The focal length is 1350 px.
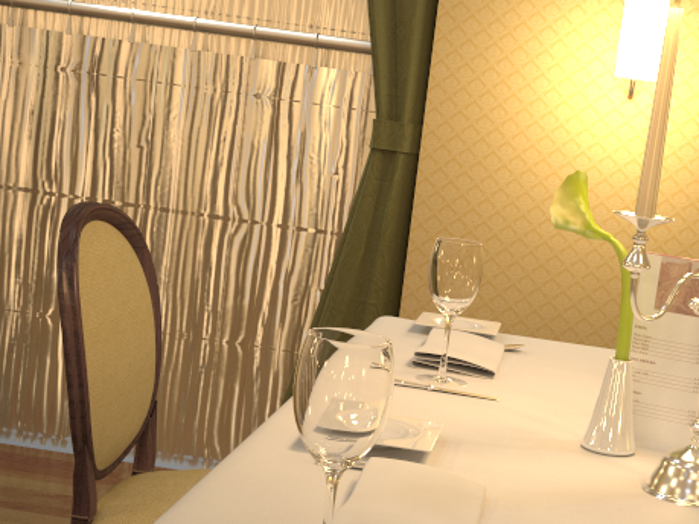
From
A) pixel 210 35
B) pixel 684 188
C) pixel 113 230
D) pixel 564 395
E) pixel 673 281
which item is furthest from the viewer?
pixel 210 35

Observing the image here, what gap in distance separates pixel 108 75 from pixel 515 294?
138 cm

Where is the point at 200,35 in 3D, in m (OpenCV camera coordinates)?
(-0.44, -0.67, 4.11)

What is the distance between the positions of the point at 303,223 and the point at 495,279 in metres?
0.63

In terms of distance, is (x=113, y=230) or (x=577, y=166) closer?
(x=113, y=230)

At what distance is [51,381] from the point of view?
13.9 ft

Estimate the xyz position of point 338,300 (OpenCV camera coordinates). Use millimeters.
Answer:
(-29, 112, 3910)

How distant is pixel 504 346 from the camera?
2.53 metres

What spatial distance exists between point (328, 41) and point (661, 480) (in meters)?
2.57

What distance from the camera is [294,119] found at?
13.3 feet

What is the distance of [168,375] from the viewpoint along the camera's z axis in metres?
4.18

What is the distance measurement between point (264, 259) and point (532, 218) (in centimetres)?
84

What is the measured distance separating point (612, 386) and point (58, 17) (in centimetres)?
282

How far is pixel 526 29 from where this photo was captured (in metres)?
3.72

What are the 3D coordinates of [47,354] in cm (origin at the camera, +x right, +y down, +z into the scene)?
(-91, 28, 424)

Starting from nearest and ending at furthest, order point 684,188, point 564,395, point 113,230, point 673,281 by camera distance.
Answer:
point 673,281
point 564,395
point 113,230
point 684,188

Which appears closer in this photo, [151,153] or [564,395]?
[564,395]

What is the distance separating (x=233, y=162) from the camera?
13.4ft

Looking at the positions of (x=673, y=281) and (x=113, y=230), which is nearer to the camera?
(x=673, y=281)

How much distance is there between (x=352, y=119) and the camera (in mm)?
4017

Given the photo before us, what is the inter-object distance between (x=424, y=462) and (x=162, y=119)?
8.60 feet

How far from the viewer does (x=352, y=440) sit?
1.16m

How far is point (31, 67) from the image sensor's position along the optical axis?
418 cm
